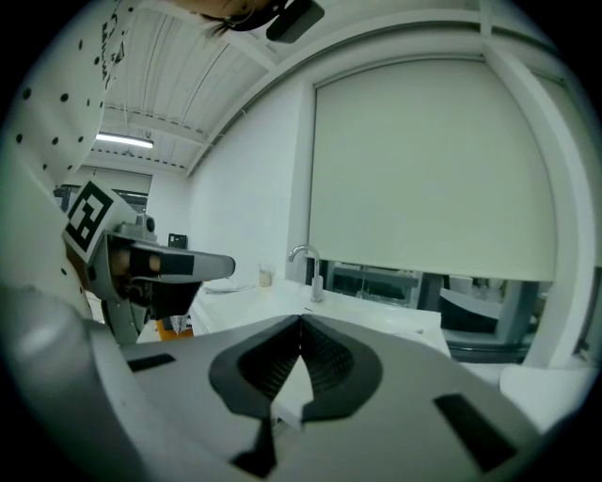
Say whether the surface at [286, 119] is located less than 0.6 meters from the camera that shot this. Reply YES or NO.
NO
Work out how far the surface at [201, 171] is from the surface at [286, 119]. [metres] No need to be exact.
2.17
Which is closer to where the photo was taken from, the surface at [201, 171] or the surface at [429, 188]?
surface at [429, 188]
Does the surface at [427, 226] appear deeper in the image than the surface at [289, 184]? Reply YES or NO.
NO
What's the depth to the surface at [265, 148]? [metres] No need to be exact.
1.01
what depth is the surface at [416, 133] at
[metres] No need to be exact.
0.53
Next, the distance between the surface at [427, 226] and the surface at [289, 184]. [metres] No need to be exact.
0.78
